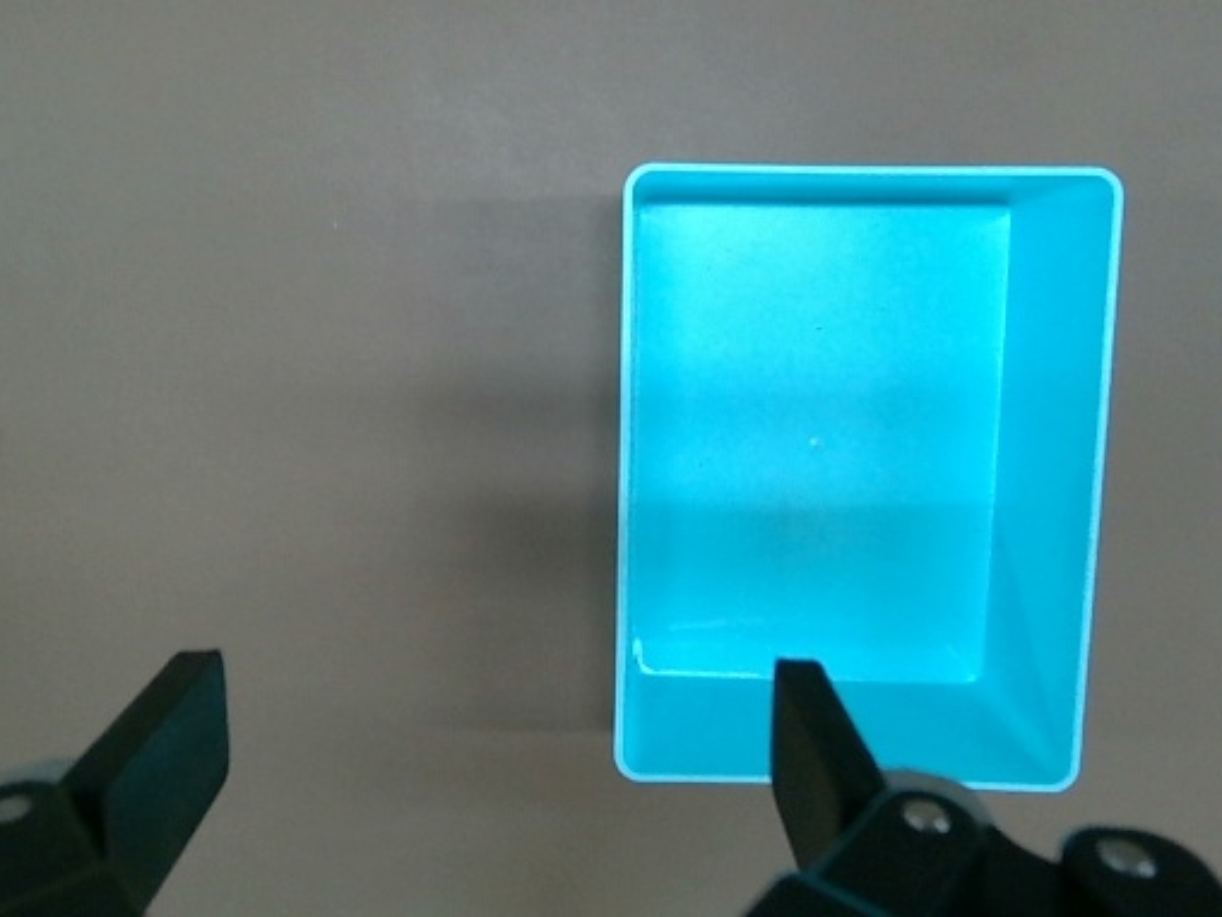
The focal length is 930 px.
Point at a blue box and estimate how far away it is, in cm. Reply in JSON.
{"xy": [869, 350], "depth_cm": 55.6}
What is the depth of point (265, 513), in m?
0.582
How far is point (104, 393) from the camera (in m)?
0.578
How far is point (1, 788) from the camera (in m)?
0.109
